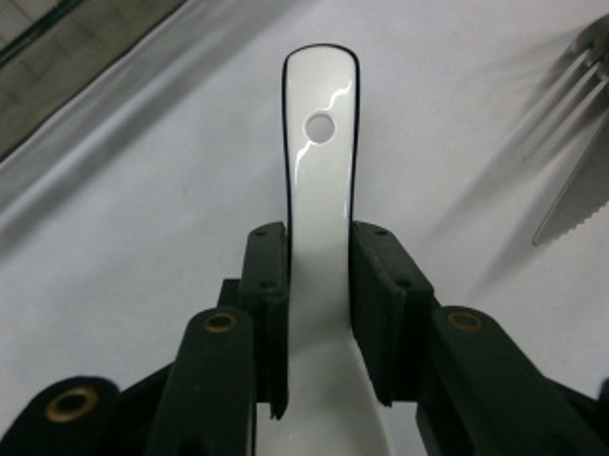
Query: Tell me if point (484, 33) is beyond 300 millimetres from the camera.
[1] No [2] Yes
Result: 1
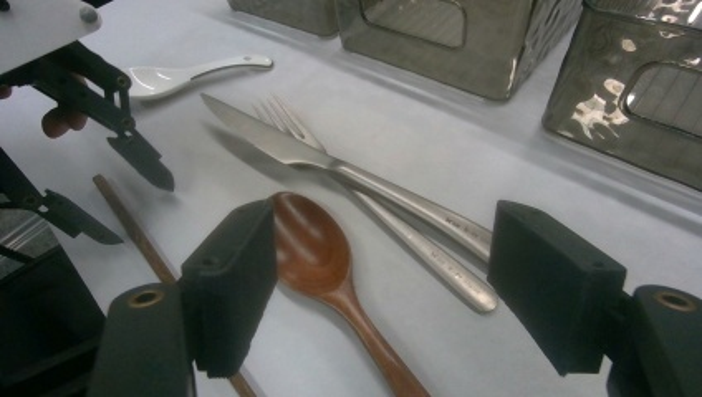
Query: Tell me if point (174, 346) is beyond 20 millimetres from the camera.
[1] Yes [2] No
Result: 1
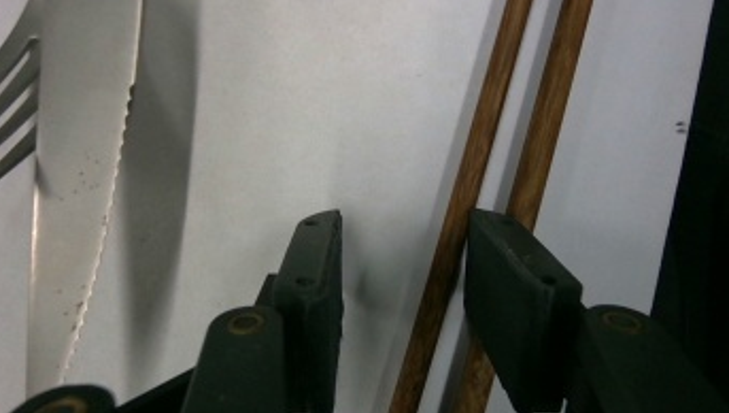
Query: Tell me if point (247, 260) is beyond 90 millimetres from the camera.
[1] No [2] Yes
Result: 2
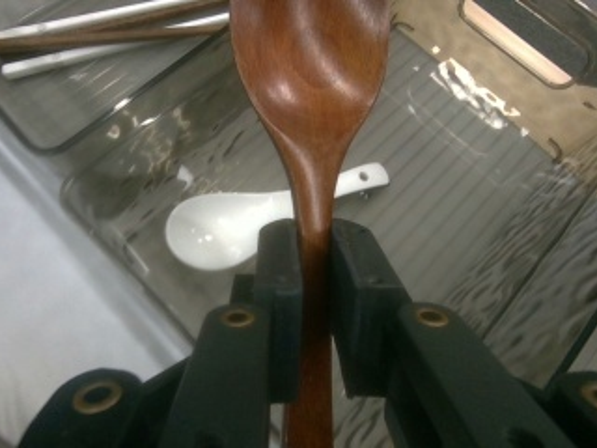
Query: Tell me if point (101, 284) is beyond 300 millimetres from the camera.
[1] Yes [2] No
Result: 2
